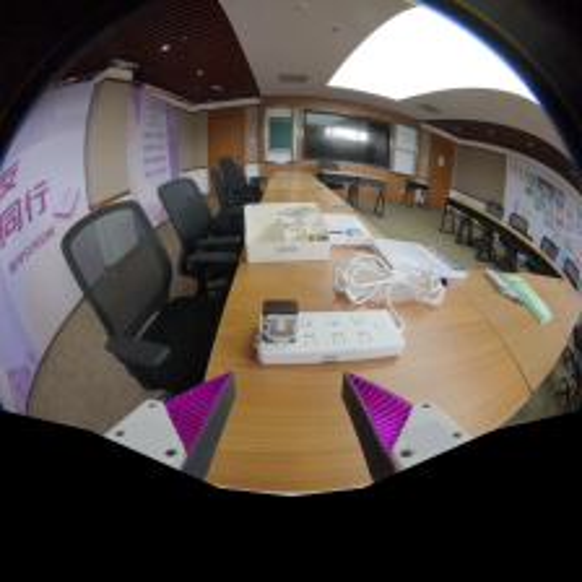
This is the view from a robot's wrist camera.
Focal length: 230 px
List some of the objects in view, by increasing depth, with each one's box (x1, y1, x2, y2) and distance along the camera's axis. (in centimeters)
1. white power strip: [257, 309, 405, 364], 32.5 cm
2. coiled white cable: [333, 252, 444, 333], 50.1 cm
3. white storage box: [244, 203, 330, 262], 57.4 cm
4. white book: [372, 239, 468, 278], 58.9 cm
5. black office chair: [60, 200, 223, 392], 62.4 cm
6. white book: [322, 213, 372, 247], 69.6 cm
7. black office chair: [158, 177, 242, 294], 88.6 cm
8. black office chair: [218, 156, 262, 203], 240.8 cm
9. large black display screen: [304, 112, 390, 169], 451.7 cm

